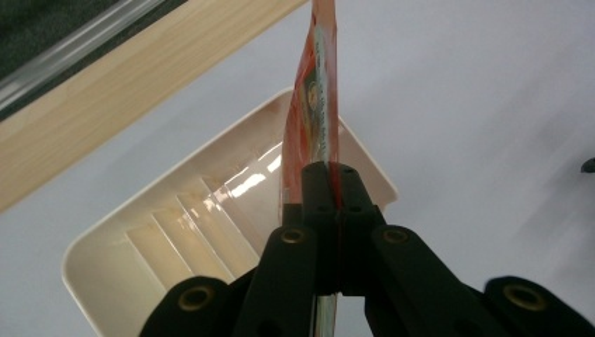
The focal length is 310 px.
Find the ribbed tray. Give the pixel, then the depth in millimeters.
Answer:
(126, 246), 273 millimeters

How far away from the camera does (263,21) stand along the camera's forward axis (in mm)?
370

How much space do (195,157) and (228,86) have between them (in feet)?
0.430

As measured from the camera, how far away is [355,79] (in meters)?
0.340

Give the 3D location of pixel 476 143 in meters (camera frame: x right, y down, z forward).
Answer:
(0.198, -0.028, 0.336)

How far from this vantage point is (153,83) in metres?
0.350

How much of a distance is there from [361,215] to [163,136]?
29.7 centimetres

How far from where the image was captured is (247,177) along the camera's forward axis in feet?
1.047

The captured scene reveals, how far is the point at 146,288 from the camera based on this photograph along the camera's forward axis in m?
0.285

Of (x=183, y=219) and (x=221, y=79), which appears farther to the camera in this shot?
(x=221, y=79)

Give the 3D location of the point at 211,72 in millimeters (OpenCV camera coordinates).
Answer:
(-96, -107, 338)

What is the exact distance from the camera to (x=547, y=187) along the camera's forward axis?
0.334 metres

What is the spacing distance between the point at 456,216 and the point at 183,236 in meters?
0.287

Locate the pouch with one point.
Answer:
(319, 106)

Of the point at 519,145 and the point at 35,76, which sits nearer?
the point at 519,145

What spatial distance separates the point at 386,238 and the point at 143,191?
0.204 metres

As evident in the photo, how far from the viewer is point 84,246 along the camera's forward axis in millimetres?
225

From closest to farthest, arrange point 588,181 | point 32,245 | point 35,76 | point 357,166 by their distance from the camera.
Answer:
point 357,166, point 32,245, point 588,181, point 35,76

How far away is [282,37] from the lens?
348 millimetres
